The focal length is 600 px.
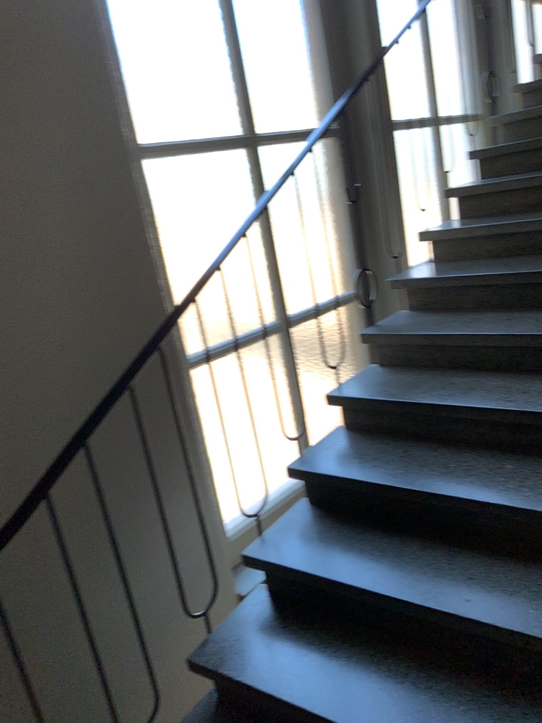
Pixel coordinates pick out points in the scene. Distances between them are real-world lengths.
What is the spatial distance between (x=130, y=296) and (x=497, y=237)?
1.75 metres

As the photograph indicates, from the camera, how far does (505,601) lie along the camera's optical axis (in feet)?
5.11

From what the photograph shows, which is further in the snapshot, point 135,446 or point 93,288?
point 135,446

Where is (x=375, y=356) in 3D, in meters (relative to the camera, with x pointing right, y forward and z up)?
(0.45, 2.57, -0.01)

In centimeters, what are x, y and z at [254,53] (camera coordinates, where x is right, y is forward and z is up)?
(-7, 264, 132)

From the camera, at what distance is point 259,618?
1882 mm

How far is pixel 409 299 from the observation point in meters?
2.70

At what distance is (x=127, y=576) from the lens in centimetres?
206

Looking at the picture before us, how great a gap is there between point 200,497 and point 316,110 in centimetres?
199

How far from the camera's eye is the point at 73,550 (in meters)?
1.91

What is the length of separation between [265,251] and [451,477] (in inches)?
39.6

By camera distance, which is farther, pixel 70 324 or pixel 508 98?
pixel 508 98

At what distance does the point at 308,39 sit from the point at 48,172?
1.72 m

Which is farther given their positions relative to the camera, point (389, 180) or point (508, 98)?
point (508, 98)

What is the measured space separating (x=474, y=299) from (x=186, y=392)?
1.26 m

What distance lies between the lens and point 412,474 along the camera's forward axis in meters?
1.96

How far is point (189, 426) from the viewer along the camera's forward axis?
220 centimetres

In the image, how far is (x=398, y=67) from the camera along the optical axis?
12.0 feet

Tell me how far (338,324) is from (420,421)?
109 centimetres

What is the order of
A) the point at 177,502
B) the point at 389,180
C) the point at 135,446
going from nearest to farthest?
the point at 135,446 → the point at 177,502 → the point at 389,180

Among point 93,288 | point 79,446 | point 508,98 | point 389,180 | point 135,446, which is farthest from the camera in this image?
point 508,98

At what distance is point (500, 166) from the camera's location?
10.4 ft

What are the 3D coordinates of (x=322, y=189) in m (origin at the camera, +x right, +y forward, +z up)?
(0.28, 3.20, 0.87)
